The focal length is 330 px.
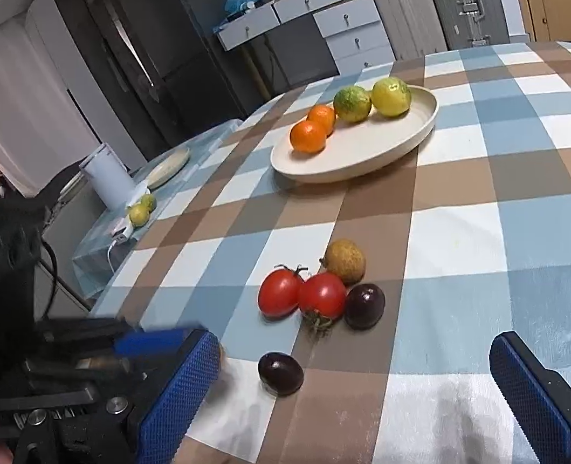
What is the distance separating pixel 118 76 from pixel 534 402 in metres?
3.00

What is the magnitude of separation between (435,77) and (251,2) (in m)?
1.75

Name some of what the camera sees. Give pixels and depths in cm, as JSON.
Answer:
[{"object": "tomatoes", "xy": [305, 293], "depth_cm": 19.0}, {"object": "white jug", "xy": [105, 181], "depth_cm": 104.6}, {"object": "plum", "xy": [364, 305], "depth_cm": 17.2}, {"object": "plate", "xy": [393, 151], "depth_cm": 26.3}]

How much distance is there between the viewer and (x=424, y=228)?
0.703 ft

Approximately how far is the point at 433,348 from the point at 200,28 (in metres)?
2.19

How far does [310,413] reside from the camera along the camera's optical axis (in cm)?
15.8

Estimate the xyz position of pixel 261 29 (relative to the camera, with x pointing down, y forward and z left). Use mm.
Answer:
(-1160, 1658, 196)

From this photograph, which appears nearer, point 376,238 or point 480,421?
point 480,421

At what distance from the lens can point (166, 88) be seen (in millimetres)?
2160

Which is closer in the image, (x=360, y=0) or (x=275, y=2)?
(x=360, y=0)

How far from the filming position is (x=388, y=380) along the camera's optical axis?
15.0 cm

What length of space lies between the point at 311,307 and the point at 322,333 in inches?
0.87

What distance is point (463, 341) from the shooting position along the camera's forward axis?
0.470ft

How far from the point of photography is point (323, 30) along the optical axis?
1.57 meters

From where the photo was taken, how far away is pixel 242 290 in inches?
10.32

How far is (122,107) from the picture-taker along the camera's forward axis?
8.263ft

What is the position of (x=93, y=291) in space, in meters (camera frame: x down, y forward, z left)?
(0.199, 1.042, 0.712)

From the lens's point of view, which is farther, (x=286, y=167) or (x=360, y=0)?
(x=360, y=0)
